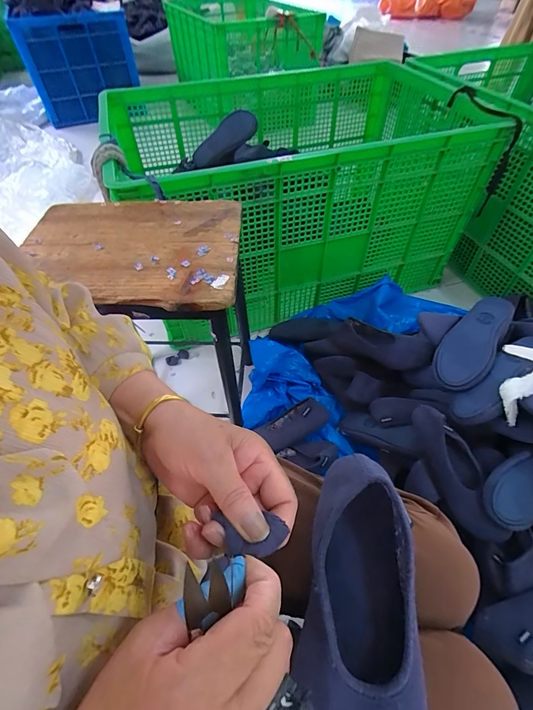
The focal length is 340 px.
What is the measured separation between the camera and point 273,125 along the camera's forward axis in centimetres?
132.5

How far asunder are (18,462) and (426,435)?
0.714 m

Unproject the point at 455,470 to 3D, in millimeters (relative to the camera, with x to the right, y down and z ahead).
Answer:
(362, 222, 658)

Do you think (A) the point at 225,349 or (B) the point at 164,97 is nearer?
(A) the point at 225,349

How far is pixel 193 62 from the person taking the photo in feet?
7.306

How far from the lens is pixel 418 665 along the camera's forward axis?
0.252 metres

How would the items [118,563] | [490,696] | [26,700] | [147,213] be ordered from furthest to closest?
[147,213], [490,696], [118,563], [26,700]

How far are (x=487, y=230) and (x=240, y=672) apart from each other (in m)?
1.440

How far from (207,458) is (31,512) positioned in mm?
96

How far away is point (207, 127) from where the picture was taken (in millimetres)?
1229

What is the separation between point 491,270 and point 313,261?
27.34 inches

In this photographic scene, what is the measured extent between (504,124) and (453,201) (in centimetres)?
20.9

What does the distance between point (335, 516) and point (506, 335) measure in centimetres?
65.6

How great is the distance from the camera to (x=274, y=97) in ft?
4.130

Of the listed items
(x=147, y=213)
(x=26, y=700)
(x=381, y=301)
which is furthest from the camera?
(x=381, y=301)

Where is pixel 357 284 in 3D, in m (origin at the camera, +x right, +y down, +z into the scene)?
(0.311, -0.240, 1.169)

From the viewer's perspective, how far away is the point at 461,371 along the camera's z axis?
0.699 m

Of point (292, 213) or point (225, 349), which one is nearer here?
point (225, 349)

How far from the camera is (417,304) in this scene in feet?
4.021

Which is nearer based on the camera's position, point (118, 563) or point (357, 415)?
point (118, 563)

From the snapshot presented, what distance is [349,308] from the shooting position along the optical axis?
113.1cm

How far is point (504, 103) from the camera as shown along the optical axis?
3.215ft

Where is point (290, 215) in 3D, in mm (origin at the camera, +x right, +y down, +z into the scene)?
(63, -362, 893)
